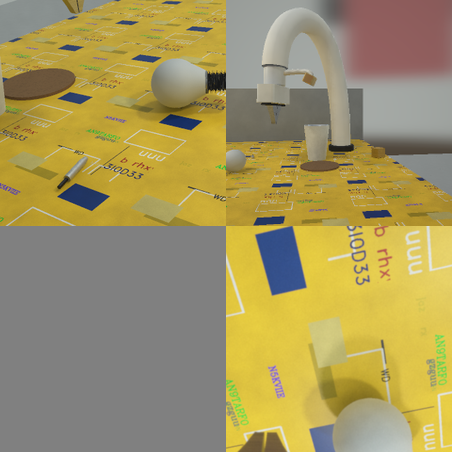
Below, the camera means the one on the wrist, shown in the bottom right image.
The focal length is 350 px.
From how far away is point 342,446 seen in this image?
0.749 feet

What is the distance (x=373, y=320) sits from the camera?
23.6cm

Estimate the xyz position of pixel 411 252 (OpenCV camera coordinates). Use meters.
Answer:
(0.044, -0.053, 0.219)

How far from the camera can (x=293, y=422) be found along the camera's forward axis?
266mm

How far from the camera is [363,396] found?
0.263 meters

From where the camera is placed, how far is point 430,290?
0.760 ft

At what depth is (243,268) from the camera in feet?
0.685

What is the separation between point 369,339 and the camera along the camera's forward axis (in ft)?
0.794

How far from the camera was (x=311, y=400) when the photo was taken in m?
0.259

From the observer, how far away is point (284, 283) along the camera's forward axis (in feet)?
0.710
